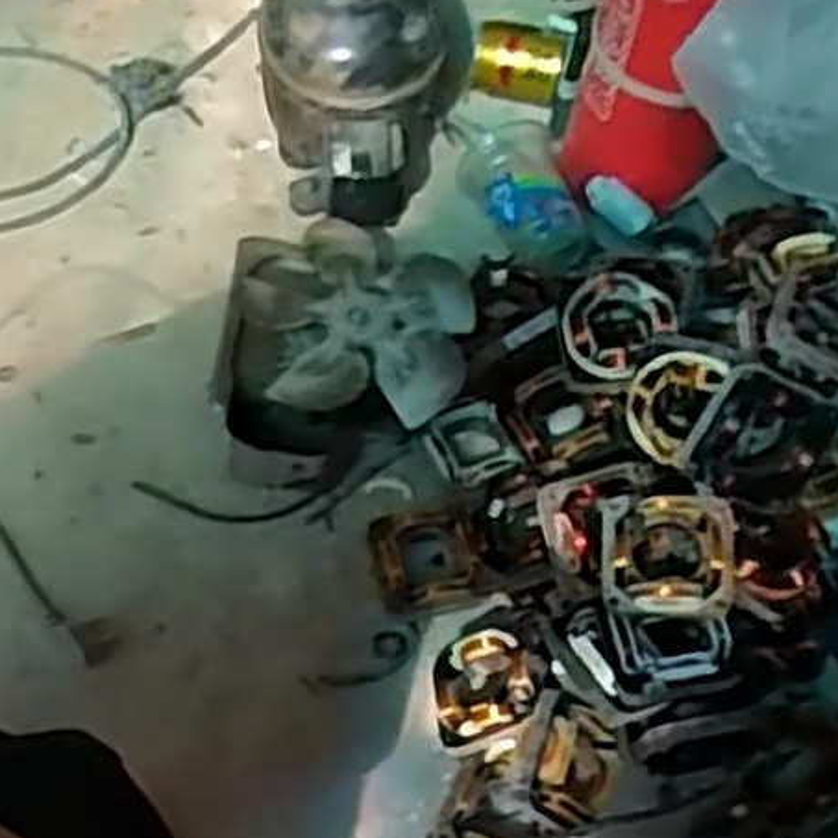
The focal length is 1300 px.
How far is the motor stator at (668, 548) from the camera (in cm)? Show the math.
Endpoints: (600, 558), (736, 558)
Physical size ≈ 8.9 cm
Size in the image = 736 - 600 = 136 px
Depth = focal length × physical size / size in the image = 1300 × 8.9 / 136 = 85.1 cm
